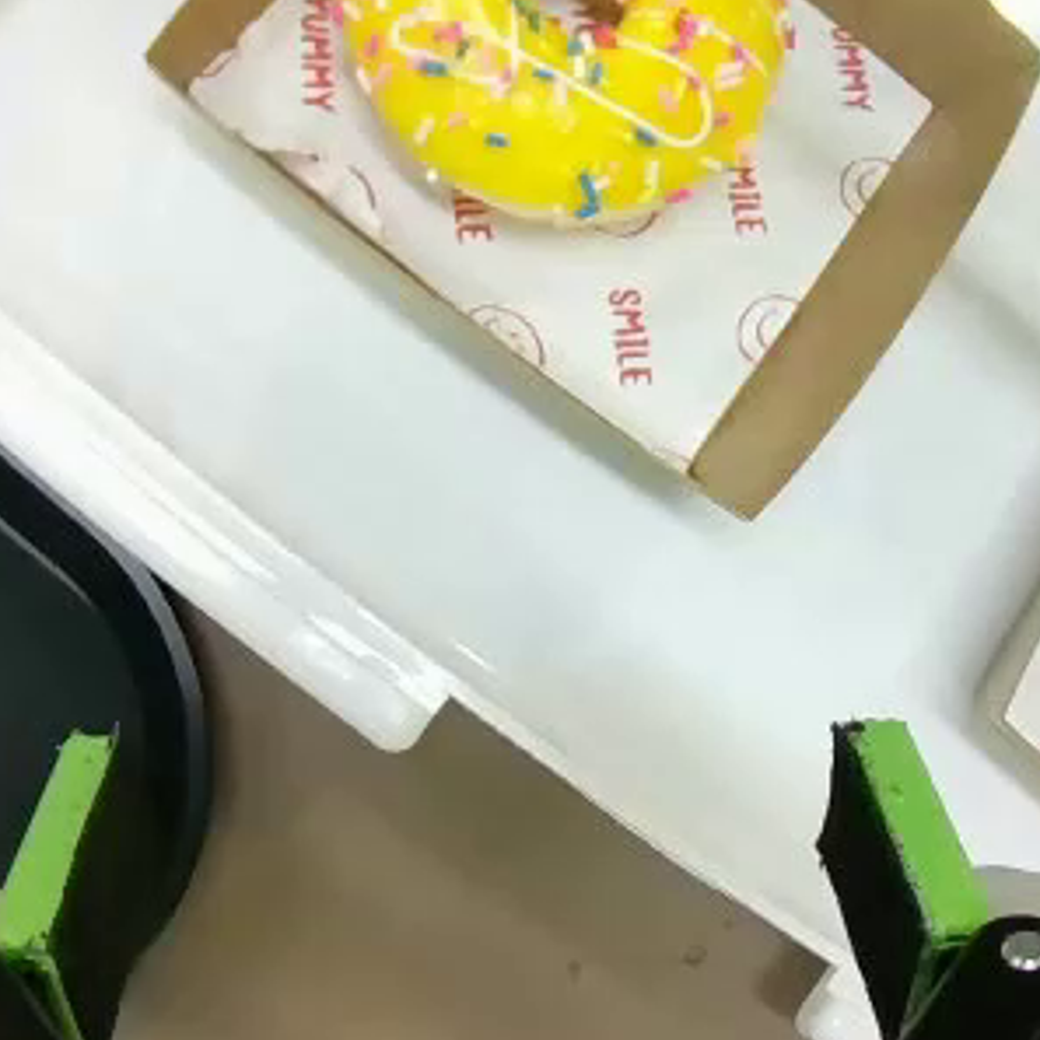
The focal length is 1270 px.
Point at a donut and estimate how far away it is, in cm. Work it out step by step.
Position in the image: (562, 120)
Opposite edges: (341, 5), (786, 5)
Span in the image = 786 − 341 = 445 px
Physical span ≈ 8.6 cm
Depth = focal length × physical span ÷ span in the image = 1270 × 8.6 ÷ 445 = 24.5 cm
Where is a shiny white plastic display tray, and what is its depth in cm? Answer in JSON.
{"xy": [159, 327], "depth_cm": 23.5}
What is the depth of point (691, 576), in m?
0.25
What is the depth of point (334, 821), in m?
0.23
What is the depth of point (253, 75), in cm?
24.2
